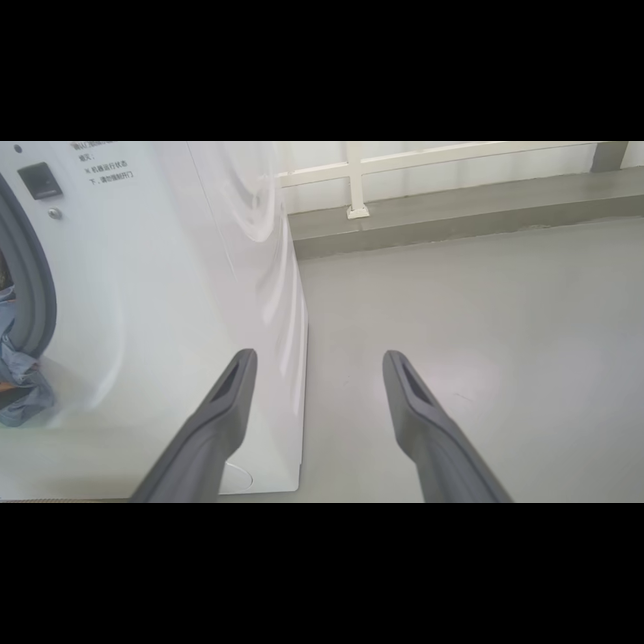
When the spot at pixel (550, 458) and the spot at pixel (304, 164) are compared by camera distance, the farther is the spot at pixel (304, 164).
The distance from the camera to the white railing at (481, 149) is 102.4cm.
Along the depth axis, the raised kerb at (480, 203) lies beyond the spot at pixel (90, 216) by 85.5cm.
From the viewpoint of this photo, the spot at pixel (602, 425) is 48.9cm away.
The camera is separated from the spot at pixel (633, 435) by 46.8cm.
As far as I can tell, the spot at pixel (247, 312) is 32.3cm from the camera.
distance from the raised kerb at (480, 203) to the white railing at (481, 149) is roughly 16.5cm
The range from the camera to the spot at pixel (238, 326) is 29.2cm.
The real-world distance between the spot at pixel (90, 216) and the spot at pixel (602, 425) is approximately 69.9cm.
